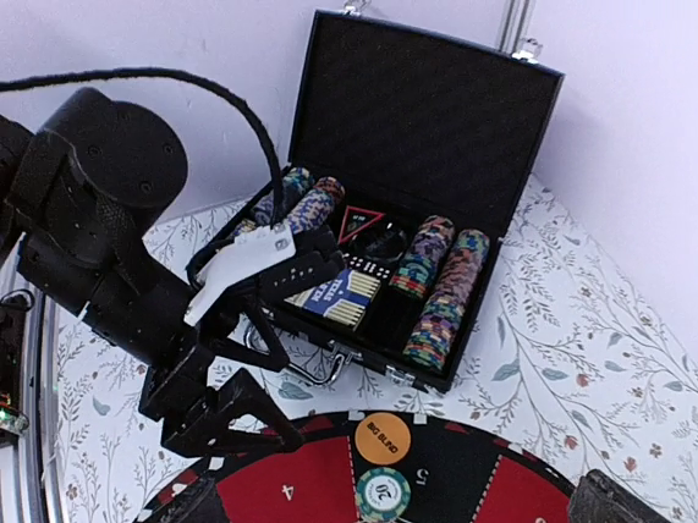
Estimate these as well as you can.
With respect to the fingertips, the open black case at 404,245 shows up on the right side of the frame.
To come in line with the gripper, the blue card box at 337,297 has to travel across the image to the right.
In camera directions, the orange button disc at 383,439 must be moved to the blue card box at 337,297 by 0.046 m to the left, 0.123 m up and 0.061 m forward.
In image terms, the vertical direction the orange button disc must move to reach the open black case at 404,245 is up.
